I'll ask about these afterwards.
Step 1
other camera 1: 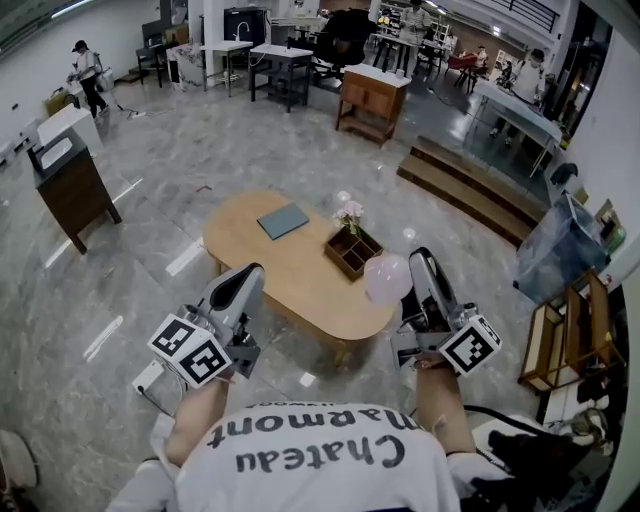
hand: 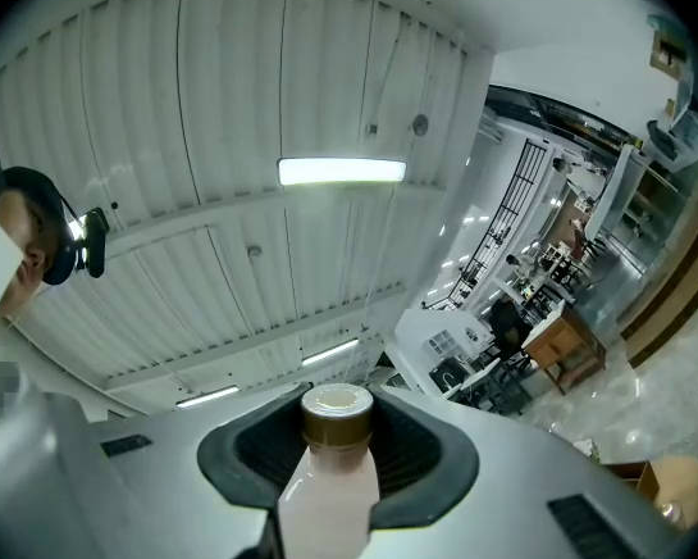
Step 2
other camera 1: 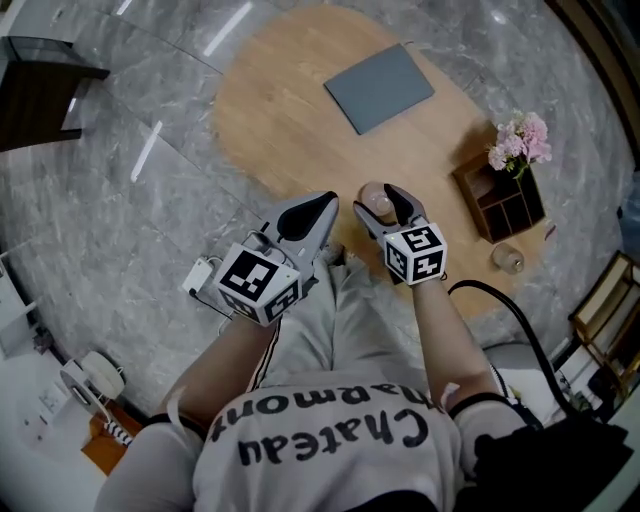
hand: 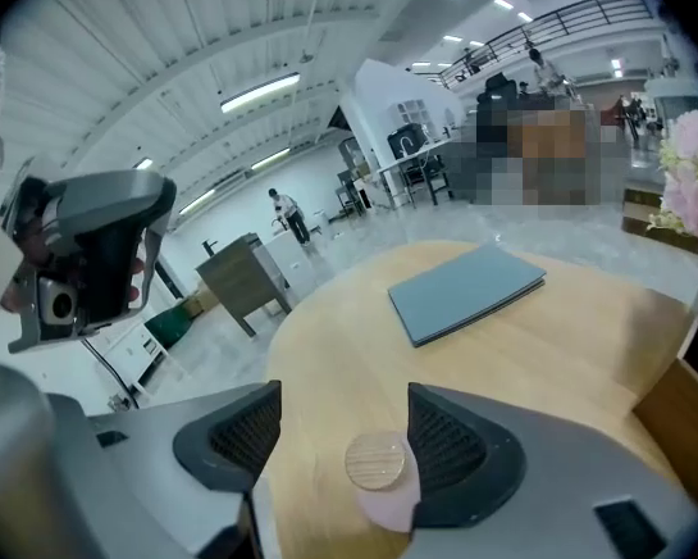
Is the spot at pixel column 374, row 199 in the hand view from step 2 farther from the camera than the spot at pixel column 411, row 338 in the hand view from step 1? No.
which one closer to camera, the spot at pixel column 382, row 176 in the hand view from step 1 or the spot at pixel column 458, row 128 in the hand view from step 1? The spot at pixel column 382, row 176 in the hand view from step 1.
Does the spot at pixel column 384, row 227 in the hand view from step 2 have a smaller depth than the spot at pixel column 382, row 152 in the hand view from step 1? No.
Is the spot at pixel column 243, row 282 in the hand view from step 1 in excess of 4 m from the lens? No.
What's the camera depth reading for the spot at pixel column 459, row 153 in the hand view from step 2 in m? 1.82 m.
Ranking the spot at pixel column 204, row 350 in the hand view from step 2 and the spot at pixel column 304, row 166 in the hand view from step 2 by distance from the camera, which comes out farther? The spot at pixel column 304, row 166 in the hand view from step 2.
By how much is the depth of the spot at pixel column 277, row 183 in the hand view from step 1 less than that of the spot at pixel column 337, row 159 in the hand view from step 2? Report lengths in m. 3.39 m.
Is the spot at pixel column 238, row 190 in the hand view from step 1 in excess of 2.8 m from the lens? No.
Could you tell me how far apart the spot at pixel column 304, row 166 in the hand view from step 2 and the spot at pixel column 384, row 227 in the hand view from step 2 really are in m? 3.49 m.
